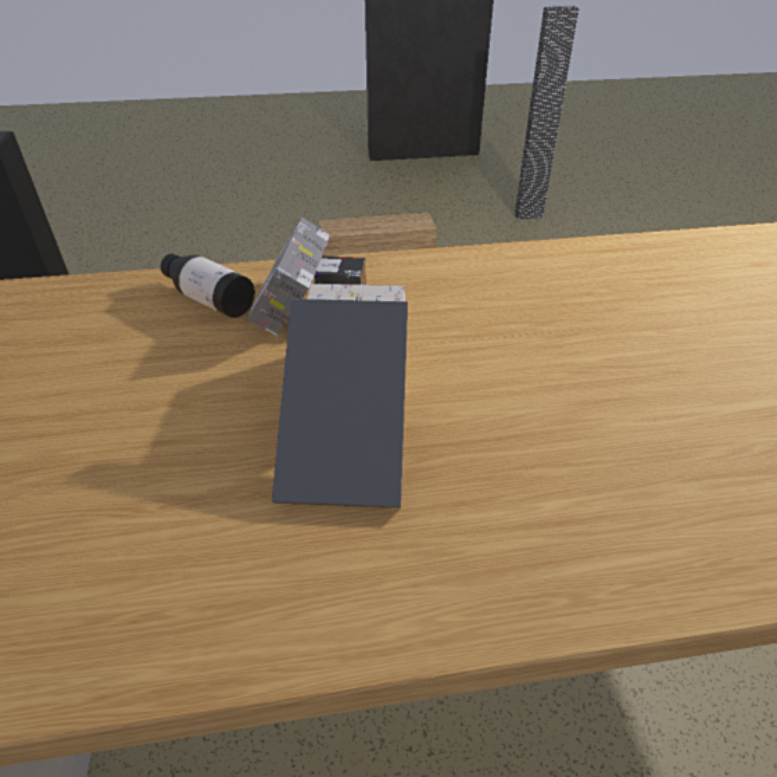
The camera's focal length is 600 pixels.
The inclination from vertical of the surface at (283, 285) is 0 degrees.
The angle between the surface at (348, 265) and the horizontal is 0 degrees.
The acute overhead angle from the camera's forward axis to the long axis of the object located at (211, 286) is 53 degrees.
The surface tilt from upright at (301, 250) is 57 degrees.
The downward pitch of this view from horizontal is 41 degrees.
